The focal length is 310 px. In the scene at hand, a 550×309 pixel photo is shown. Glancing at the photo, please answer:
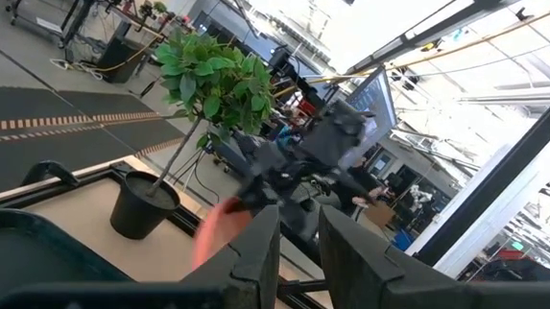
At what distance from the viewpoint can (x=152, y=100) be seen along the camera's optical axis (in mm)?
4991

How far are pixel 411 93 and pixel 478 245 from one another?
8.583ft

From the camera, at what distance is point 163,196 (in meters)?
0.665

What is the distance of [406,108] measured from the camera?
537.6 centimetres

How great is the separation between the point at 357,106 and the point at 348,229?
0.996 metres

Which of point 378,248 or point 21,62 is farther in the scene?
point 21,62

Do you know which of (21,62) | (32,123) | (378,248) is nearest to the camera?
(378,248)

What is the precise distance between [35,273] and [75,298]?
1.749 ft

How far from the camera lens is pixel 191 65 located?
20.86 inches

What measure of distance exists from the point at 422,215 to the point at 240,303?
5982mm

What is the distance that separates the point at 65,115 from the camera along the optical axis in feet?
9.893

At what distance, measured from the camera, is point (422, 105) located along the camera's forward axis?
527.1cm

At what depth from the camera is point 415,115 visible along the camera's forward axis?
5.340 metres

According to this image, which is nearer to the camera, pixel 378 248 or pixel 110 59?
pixel 378 248

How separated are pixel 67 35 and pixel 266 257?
584.3 cm

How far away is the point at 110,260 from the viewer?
54.1 centimetres

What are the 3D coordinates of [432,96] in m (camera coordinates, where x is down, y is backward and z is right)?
(-0.948, -5.117, 2.573)

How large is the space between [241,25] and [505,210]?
4.719 metres

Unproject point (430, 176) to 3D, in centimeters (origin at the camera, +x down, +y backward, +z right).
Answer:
(37.3, -535.0, 267.7)

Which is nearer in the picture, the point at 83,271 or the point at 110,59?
the point at 83,271

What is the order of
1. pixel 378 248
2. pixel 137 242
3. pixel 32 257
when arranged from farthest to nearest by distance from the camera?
pixel 137 242 → pixel 32 257 → pixel 378 248

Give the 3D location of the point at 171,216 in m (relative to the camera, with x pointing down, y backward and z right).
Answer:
(0.156, -0.773, -0.261)

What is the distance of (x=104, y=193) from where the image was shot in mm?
700
